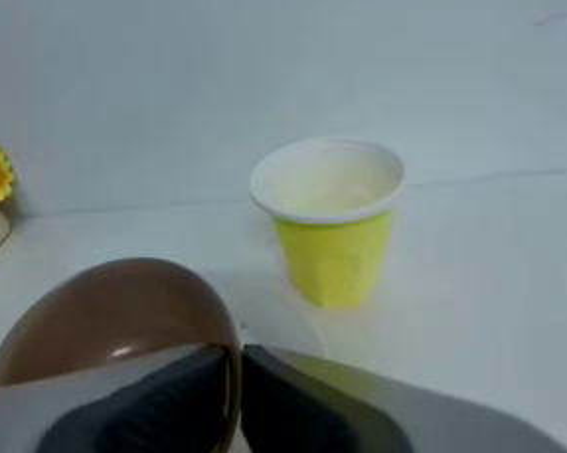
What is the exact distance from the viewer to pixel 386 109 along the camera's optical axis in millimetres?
200

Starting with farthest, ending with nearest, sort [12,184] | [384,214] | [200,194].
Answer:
[12,184], [200,194], [384,214]

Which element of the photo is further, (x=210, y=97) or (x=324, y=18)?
(x=210, y=97)

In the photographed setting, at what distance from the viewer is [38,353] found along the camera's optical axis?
112mm

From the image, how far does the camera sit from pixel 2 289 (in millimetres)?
216

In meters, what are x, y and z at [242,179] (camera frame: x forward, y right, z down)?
(0.249, -0.035, -0.040)

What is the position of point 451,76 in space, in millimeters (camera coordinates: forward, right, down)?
(180, 118, -99)

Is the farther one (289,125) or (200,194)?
(200,194)

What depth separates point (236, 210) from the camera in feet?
0.824

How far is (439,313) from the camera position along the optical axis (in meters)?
0.149

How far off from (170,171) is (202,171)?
0.102 ft

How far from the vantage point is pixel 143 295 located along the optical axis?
0.429 ft

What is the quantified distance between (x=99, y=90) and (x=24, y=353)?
8.20 inches

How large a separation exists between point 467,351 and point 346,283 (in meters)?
0.067

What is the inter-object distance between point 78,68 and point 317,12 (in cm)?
19.9

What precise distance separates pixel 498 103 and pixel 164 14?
24.8 cm

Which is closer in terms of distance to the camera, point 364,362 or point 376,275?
point 364,362

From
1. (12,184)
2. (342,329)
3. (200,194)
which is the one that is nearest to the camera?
(342,329)

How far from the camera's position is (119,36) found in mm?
178

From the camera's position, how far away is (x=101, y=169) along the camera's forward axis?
0.260 m

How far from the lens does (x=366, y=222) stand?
0.123m

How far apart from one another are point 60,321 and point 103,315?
24 mm

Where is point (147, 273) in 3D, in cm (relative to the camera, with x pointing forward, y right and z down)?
(13.2, -6.4, 2.4)
